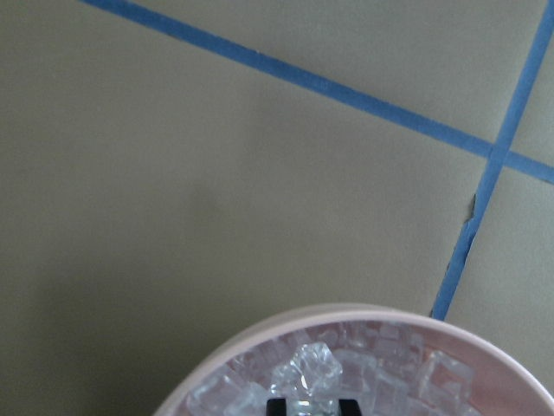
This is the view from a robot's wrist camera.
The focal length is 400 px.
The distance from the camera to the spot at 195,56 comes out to 24.0cm.
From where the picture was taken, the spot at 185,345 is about 24.9cm away.
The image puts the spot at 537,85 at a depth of 25.3cm.
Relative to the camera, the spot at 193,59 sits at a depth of 24.0cm.
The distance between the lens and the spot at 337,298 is 25.3cm.
